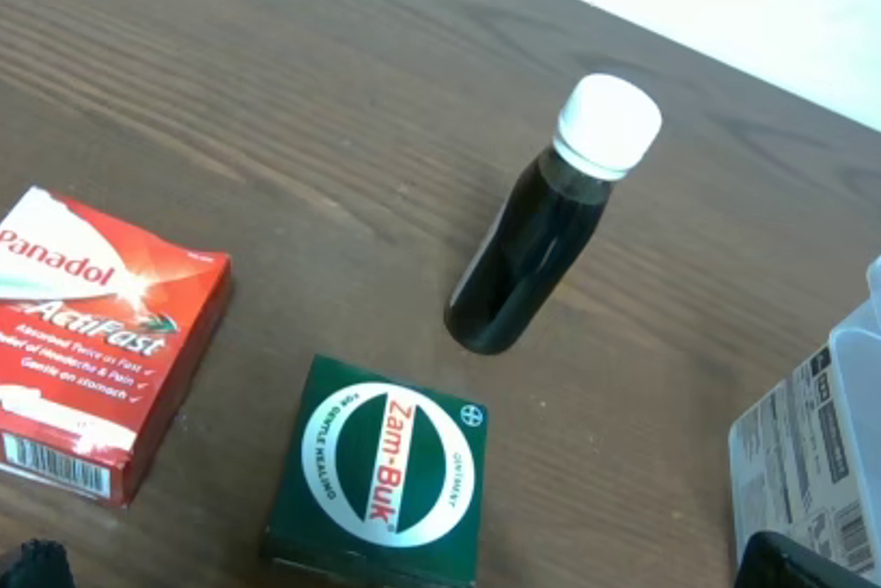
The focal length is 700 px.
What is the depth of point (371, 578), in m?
0.206
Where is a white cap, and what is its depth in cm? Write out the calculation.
Position in the image: (610, 117)
Edges: (577, 169), (632, 86)
Size in pixels = sqrt((632 - 577)**2 + (169 - 86)**2) = 100 px
Physical size ~ 3.2 cm
Depth = focal length * physical size / size in pixels = 700 * 3.2 / 100 = 22.4 cm
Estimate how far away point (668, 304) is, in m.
0.343
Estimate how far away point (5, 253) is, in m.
0.216
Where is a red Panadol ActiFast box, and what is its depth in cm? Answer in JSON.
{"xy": [31, 380], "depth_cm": 19.4}
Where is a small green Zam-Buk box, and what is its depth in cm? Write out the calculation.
Position in the image: (375, 509)
Edges: (363, 583), (415, 387)
Size in pixels = sqrt((415 - 363)**2 + (583 - 387)**2) = 203 px
Physical size ~ 6.4 cm
Depth = focal length * physical size / size in pixels = 700 * 6.4 / 203 = 22.1 cm
